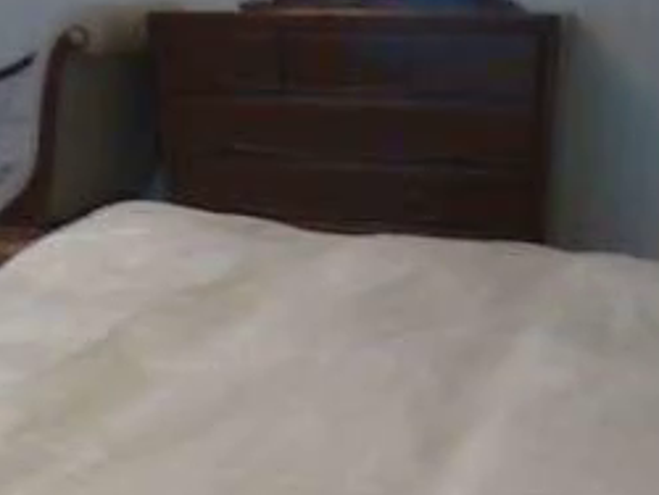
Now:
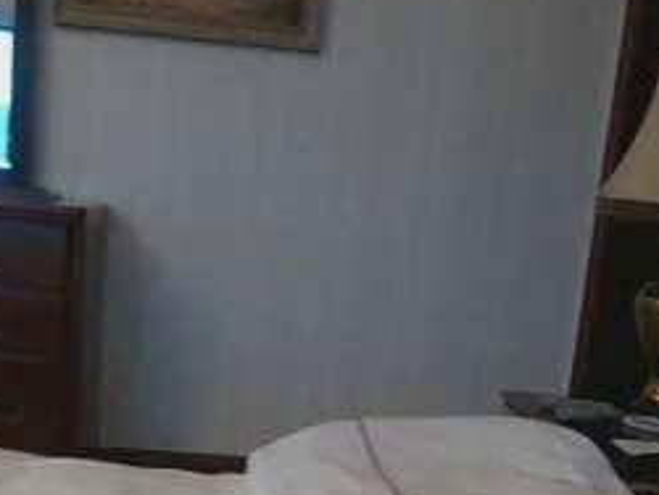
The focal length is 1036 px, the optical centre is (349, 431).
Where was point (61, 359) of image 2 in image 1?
[531, 174]
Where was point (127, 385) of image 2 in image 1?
[586, 202]
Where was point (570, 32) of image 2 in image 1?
out of view
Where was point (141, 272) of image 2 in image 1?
[605, 82]
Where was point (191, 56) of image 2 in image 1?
out of view
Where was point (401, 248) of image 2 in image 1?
out of view
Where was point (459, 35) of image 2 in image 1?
out of view
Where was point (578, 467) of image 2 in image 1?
out of view
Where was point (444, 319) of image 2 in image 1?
out of view
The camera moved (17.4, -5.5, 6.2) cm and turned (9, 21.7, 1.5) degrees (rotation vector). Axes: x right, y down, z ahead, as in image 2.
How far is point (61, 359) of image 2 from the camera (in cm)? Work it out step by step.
In image 1: (531, 174)
Lens distortion: small
Corrected for the turn = (531, 174) rotated by (-9, -21.7, -1.5) degrees = (129, 343)
Shift in x = 129 - 61 = 68 px
Pixels from centre = 129 - 349 = -220 px
Depth = (focal length · move right - pixels from centre · move ahead) / shift = (1036 · 17.4 - (-220) · 6.2) / 68 = (18026.4 - (-1364)) / 68 = 19390.4 / 68 = 285.2 cm
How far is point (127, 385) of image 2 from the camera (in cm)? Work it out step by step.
In image 1: (586, 202)
Lens distortion: small
Corrected for the turn = (586, 202) rotated by (-9, -21.7, -1.5) degrees = (183, 371)
Shift in x = 183 - 127 = 56 px
Pixels from centre = 183 - 349 = -166 px
Depth = (focal length · move right - pixels from centre · move ahead) / shift = (1036 · 17.4 - (-166) · 6.2) / 56 = (18026.4 - (-1029.2)) / 56 = 19055.6 / 56 = 340.3 cm
